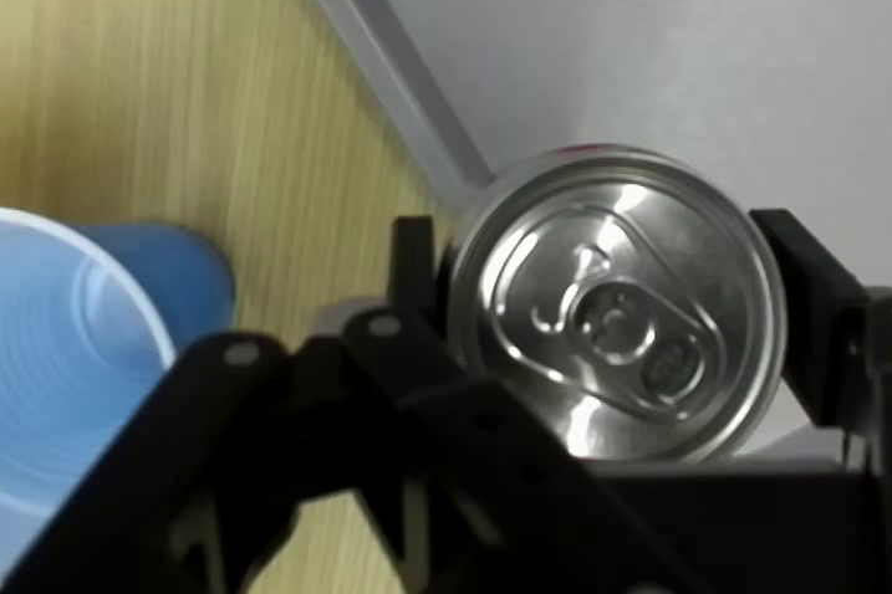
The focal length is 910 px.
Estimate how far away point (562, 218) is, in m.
0.156
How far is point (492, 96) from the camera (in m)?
0.320
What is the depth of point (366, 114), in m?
0.322
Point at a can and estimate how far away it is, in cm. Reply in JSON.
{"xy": [613, 308], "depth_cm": 15.3}
